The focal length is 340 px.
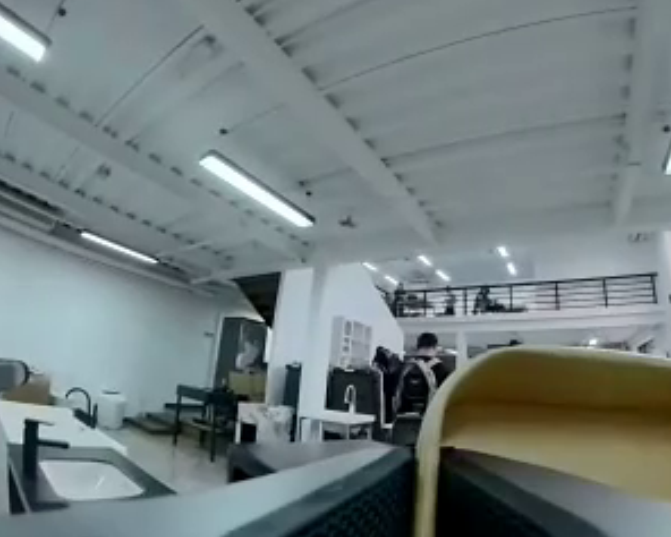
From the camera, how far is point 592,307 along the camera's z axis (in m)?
4.307

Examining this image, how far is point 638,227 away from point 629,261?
7.491 feet

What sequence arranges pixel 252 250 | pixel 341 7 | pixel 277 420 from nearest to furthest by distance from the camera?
pixel 341 7, pixel 277 420, pixel 252 250

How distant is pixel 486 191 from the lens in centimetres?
286.9

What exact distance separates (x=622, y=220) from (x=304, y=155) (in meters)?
2.963

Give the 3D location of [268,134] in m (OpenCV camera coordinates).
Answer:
(-0.550, -1.039, 2.660)

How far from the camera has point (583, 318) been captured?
4.409 metres

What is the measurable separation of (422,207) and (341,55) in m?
1.875

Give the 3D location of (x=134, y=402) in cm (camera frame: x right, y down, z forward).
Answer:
(-330.4, 207.5, 520.6)

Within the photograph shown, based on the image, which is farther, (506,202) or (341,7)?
(506,202)

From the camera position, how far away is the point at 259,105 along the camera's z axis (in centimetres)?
235.5

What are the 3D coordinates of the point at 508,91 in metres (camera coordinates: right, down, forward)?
(1.009, -1.113, 1.771)

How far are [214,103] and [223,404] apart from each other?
146.76 inches

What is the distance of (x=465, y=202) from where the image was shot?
314.4cm

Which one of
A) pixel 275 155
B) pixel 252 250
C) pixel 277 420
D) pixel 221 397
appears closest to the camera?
pixel 275 155

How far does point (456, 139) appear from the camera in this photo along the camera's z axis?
2318mm

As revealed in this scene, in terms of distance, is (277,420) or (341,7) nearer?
(341,7)

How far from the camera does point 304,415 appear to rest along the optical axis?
3.830 m

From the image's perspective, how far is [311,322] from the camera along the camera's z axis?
4301 millimetres

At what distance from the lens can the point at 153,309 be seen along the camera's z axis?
566.4 cm

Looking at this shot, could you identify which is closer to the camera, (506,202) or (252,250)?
(506,202)

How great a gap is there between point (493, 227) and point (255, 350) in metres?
4.021

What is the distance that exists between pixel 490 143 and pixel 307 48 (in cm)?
142.8
